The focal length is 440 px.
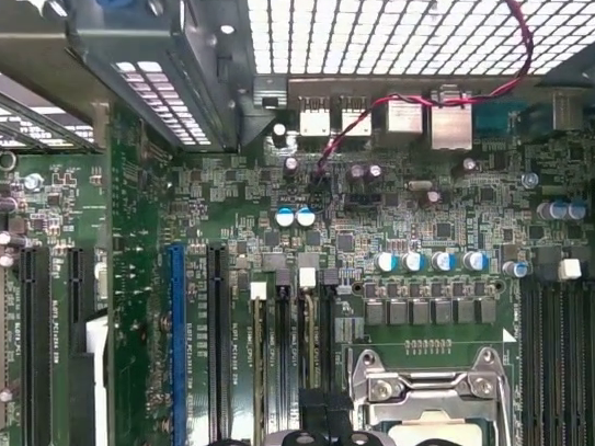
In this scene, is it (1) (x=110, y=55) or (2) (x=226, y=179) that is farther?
(2) (x=226, y=179)

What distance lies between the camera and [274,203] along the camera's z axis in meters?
0.200

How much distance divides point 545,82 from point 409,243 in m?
0.085

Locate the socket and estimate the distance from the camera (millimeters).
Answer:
(428, 412), 191 millimeters

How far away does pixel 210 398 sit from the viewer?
0.191 meters

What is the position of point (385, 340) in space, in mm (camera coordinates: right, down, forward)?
(40, 54, 198)

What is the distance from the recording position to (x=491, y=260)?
0.662ft

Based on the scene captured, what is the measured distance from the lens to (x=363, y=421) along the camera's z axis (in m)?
0.190

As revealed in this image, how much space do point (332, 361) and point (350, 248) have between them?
5.2 cm

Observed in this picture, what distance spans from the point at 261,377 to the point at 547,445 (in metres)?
0.136

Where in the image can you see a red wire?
(528, 46)

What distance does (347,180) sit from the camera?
0.650 ft

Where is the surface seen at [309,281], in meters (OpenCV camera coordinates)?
(0.005, 0.024, 0.180)

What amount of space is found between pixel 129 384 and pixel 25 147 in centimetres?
11.9

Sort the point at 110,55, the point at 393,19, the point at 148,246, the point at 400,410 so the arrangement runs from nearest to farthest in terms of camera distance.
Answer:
the point at 110,55 → the point at 393,19 → the point at 148,246 → the point at 400,410

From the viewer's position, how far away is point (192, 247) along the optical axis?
197 mm

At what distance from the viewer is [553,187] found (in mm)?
205

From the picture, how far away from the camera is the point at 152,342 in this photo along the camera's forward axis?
0.157m

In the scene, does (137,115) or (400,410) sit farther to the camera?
(400,410)
